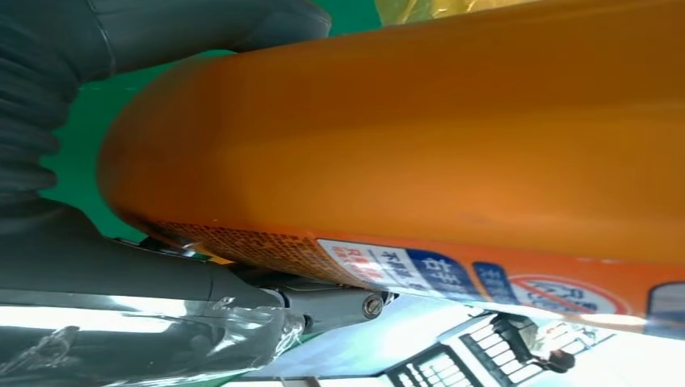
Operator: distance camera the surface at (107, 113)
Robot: 7.8 in
